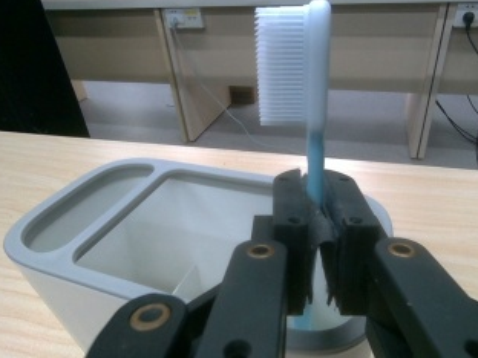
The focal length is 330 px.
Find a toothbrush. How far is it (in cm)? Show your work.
Position in the image: (293, 26)
Endpoints: (259, 103), (327, 103)
Span in pixels = 327 - 259 = 68 px
True span ≈ 1.9 cm
Distance from the camera = focal length · true span / span in pixels = 330 · 1.9 / 68 = 9.2 cm
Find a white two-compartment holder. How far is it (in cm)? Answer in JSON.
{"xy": [135, 234], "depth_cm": 16.2}
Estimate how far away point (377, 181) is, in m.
0.345
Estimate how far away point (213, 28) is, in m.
1.427
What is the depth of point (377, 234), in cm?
7.5
